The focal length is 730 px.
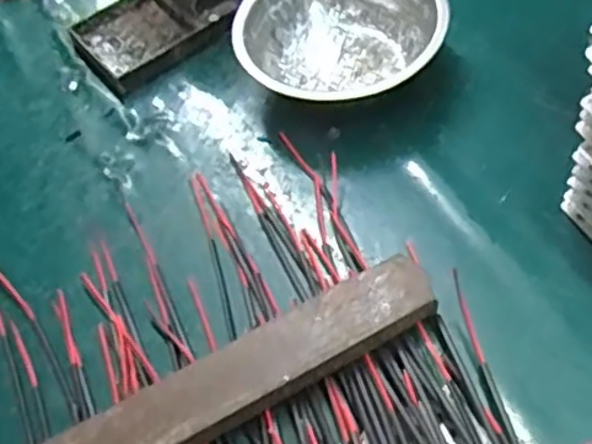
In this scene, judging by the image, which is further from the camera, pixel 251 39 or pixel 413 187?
pixel 251 39

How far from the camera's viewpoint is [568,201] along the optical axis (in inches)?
15.14

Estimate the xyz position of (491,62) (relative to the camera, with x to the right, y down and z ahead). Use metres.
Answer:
(0.125, -0.101, 0.461)

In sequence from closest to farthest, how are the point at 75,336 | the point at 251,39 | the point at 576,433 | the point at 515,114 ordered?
the point at 576,433 → the point at 75,336 → the point at 515,114 → the point at 251,39

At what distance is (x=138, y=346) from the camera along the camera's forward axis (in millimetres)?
390

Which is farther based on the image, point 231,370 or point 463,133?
point 463,133

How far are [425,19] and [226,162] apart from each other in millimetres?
153

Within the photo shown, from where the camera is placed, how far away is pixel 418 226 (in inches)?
15.91

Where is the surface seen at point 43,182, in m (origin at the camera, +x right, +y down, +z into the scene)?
(-0.149, -0.022, 0.463)

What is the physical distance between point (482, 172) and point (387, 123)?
70 millimetres

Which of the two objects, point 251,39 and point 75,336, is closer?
point 75,336

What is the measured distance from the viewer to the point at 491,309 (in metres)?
0.36

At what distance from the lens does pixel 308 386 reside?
35.2 cm

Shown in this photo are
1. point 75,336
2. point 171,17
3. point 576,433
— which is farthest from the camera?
point 171,17

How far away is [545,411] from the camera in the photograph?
0.33 meters

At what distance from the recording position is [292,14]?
49.4 cm

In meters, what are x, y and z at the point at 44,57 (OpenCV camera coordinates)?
(-0.166, -0.109, 0.526)

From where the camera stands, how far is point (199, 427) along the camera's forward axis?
0.34 metres

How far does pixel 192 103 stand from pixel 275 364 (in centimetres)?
20.3

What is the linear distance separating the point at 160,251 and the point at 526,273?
0.20m

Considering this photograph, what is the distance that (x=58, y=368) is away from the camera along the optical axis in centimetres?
38.7

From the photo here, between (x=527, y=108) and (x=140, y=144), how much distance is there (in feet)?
0.78

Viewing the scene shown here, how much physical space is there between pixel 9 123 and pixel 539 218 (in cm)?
33.4
